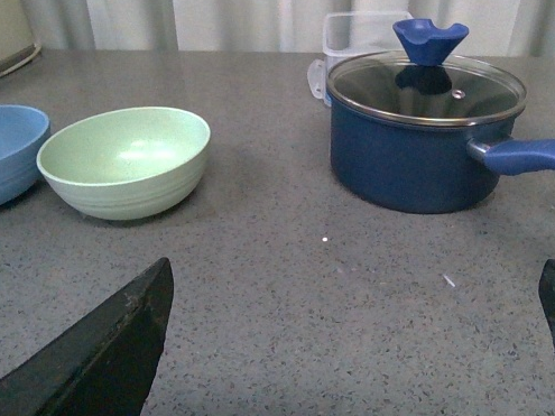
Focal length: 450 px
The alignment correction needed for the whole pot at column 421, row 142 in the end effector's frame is 7.4 cm to the right and 8.2 cm down.
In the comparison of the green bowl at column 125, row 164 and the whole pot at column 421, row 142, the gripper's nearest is the whole pot.
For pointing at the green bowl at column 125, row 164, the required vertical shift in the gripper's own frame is down.
